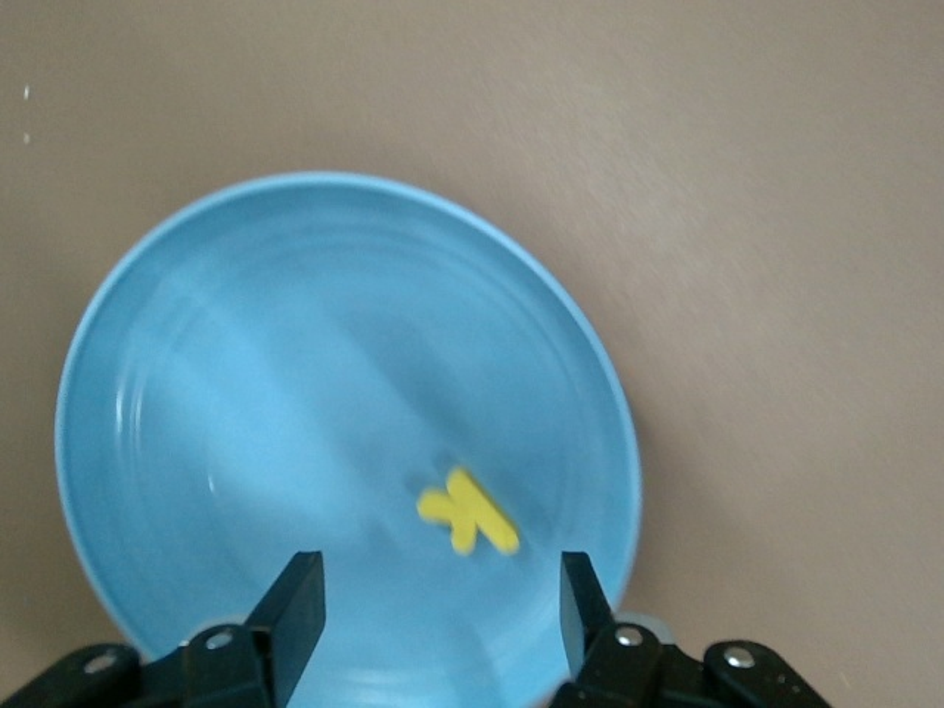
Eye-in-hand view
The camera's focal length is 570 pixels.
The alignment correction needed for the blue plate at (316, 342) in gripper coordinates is 46 mm to the left and 65 mm up.
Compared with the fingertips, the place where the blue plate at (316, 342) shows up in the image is higher.
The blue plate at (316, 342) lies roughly 91 mm from the fingertips.
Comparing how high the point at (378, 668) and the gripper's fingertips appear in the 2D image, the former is lower.
